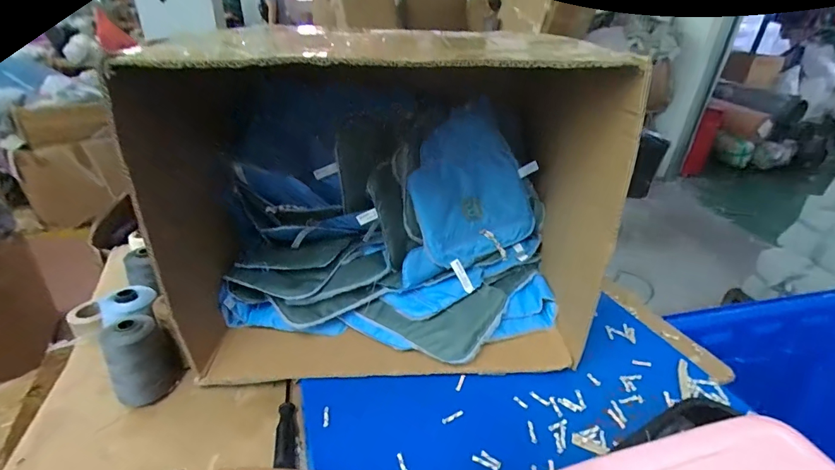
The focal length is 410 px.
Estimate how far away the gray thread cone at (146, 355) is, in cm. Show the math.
Edge pixels: (126, 316), (158, 401)
Real size ≈ 12.0 cm
Size in the image = √((158 - 126)² + (401 - 316)²) = 91 px
Distance from the camera = focal length · real size / size in the image = 410 · 12.0 / 91 = 54.1 cm
